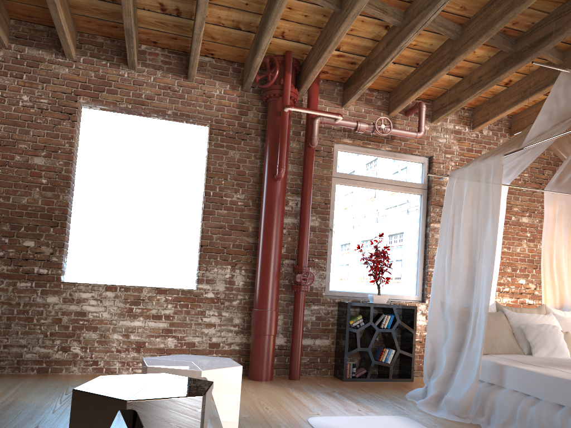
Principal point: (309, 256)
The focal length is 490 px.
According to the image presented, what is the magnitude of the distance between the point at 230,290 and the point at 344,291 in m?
1.34

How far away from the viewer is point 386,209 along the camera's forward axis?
593 cm

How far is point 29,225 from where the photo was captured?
4711 mm

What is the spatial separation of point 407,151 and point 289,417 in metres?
3.62

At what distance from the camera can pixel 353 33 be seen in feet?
15.4

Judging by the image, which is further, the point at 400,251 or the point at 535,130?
the point at 400,251

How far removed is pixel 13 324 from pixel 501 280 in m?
5.49

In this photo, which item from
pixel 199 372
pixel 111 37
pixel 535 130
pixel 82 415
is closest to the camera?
pixel 82 415

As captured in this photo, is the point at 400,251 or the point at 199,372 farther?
the point at 400,251

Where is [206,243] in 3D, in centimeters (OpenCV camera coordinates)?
(-110, -14, 519)

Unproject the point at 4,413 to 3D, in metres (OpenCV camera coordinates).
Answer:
(-2.04, 1.05, 3.29)

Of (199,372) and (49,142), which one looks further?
(49,142)

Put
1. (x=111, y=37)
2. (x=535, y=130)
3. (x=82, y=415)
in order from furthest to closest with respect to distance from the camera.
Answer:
(x=111, y=37)
(x=535, y=130)
(x=82, y=415)

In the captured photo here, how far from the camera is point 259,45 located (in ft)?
14.7

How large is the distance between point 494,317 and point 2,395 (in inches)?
162

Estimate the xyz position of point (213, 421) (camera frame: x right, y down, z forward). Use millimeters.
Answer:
(-666, 1146, 3414)

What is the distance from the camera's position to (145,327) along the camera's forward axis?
196 inches

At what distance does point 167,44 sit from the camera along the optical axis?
16.6ft

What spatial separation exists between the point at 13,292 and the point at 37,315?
0.31 metres

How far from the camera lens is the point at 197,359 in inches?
119

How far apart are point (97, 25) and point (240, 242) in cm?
252

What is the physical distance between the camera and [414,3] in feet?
13.7

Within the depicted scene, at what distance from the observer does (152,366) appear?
8.70ft
